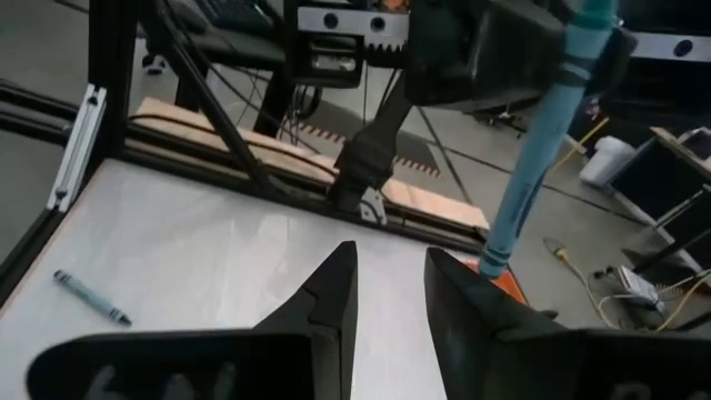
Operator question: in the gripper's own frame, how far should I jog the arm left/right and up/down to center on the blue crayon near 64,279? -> Left by 31.5cm, down by 14.5cm.
